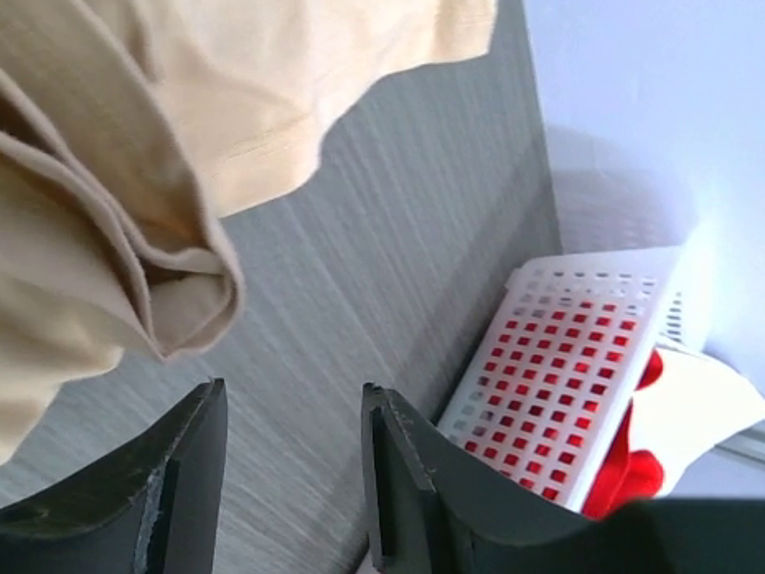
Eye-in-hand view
claw tip to the basket at pixel <539, 403> distance: 9.8 in
